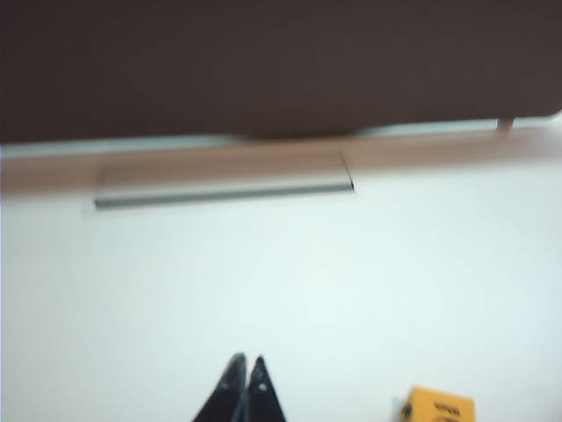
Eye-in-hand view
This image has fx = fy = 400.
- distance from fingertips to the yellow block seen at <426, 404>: 292 millimeters.
